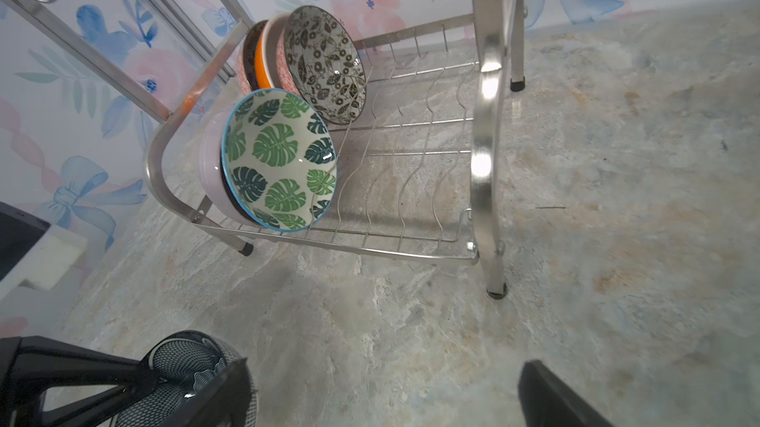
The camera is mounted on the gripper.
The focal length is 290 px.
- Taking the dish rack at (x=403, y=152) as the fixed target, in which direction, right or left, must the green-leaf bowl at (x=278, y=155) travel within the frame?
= right
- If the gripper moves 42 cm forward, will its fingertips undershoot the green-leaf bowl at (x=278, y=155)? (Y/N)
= N
